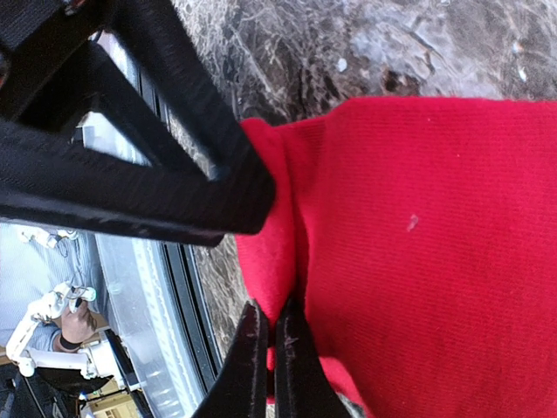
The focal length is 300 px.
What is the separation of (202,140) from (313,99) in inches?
1.19

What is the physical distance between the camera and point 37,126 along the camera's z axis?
0.064 meters

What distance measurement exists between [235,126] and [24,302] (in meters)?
1.014

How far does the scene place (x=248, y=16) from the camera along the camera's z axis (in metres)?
0.085

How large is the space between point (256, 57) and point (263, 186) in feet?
0.148

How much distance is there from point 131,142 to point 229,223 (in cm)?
4.4

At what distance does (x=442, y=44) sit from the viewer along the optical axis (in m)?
0.045

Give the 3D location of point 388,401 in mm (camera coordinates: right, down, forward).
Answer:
(25, 43, 54)

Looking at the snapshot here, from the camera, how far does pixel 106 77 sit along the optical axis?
7.7 cm

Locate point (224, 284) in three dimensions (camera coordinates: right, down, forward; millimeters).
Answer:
(-23, 32, 125)

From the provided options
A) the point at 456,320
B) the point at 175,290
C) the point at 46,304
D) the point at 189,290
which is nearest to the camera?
the point at 456,320

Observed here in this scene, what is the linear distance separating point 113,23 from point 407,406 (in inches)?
4.08

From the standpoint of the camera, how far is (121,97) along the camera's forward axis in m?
0.079

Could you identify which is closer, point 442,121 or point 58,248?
point 442,121

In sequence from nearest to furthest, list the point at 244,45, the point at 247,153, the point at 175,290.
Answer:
the point at 247,153 < the point at 244,45 < the point at 175,290

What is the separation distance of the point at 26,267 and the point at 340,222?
985 mm

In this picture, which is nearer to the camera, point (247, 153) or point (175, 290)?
point (247, 153)

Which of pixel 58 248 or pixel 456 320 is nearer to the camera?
pixel 456 320

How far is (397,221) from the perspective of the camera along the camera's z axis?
52mm

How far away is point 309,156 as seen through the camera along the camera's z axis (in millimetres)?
72

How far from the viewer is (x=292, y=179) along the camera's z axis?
0.247 feet

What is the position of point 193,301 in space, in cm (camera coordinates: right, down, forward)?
(-4.8, 5.3, 16.0)

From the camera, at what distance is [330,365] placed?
7.0 centimetres
